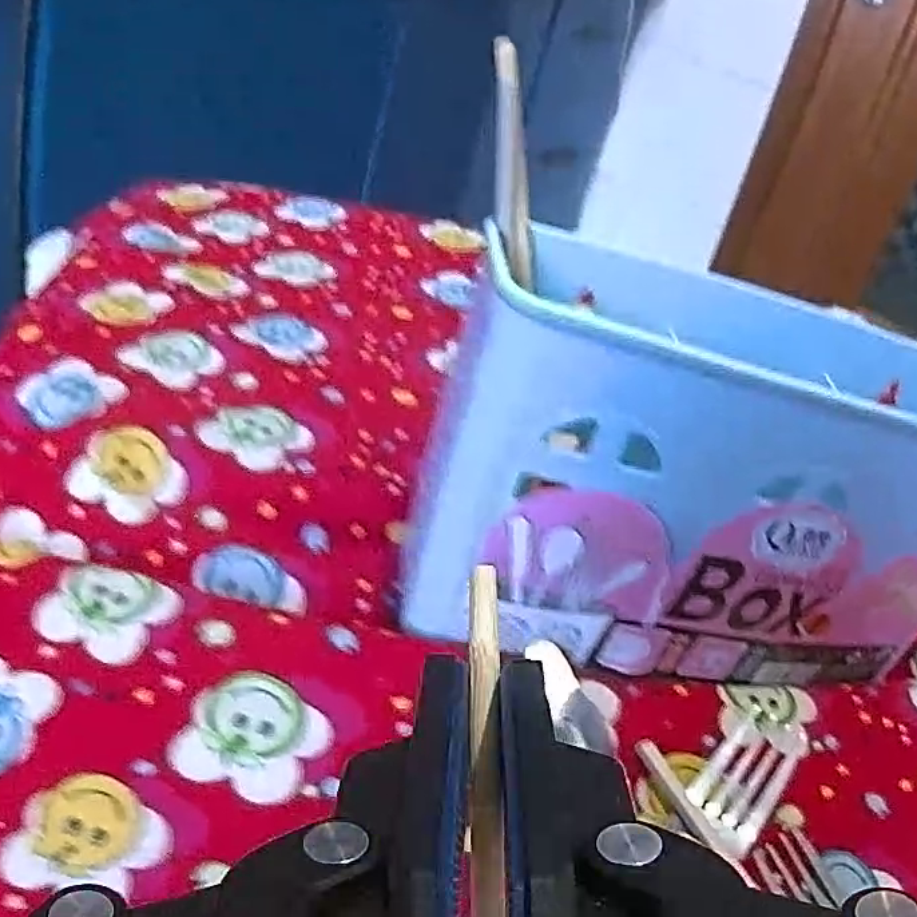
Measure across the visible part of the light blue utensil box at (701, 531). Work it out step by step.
Physical span ≈ 12.6 cm
Edge pixels: (664, 674), (765, 290)
Apparent span = √((765 - 664)² + (674 - 290)²) = 397 px
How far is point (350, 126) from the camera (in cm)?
86.5
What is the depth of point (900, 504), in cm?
22.0
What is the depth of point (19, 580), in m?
0.211
